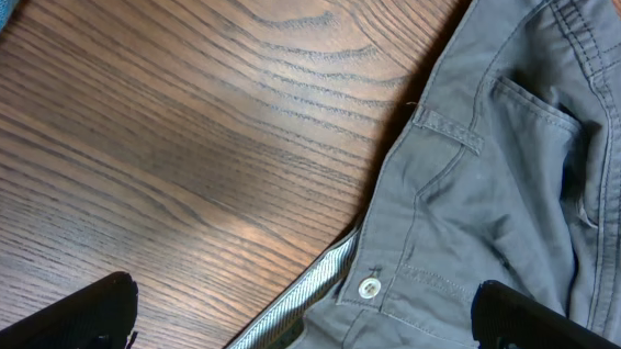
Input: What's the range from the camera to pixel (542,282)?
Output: About 27.5cm.
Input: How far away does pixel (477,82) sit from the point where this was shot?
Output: About 22.2cm.
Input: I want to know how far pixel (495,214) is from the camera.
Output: About 24.7cm.
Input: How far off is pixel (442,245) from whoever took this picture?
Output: About 24.4cm.
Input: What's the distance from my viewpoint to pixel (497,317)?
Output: About 8.6cm.
